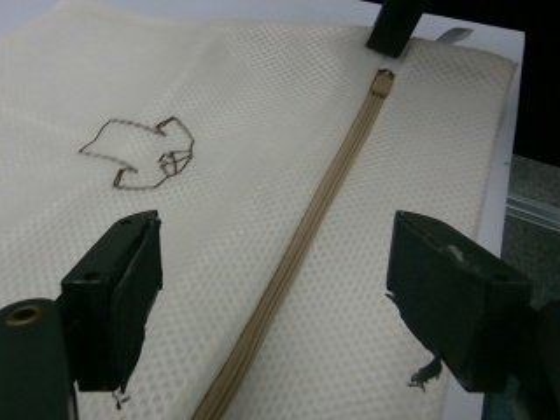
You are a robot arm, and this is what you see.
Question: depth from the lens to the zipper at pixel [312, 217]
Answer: 20.1 cm

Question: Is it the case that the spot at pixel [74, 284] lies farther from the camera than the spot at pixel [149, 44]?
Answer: no

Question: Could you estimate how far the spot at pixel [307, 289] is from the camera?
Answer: 17.6 cm

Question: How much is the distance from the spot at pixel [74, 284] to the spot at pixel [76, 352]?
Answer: 1.3 cm

